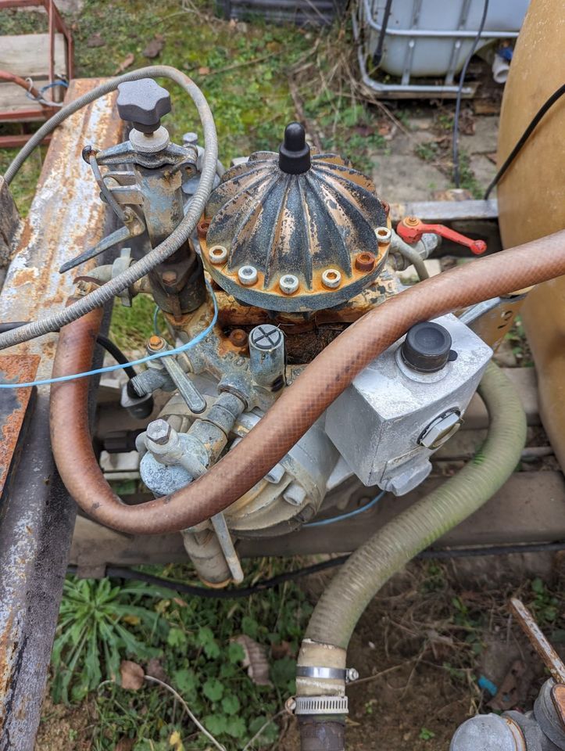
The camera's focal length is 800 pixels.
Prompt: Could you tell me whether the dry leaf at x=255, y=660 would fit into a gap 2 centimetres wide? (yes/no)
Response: no

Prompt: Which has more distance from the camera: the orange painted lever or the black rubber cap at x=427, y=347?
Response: orange painted lever

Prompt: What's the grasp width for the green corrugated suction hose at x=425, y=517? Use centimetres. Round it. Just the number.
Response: 5

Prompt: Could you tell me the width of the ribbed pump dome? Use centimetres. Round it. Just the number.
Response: 17

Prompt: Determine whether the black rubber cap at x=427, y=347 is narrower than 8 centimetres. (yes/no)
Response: yes

